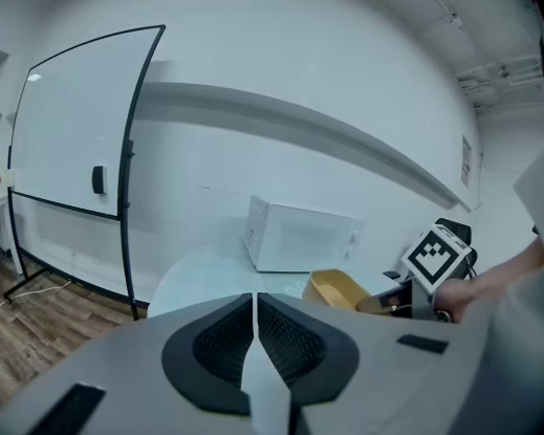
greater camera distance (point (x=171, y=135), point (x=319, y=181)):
point (x=319, y=181)
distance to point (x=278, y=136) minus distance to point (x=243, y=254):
16.4 centimetres
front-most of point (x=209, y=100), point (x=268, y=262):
point (x=268, y=262)
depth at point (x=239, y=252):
67.9 centimetres
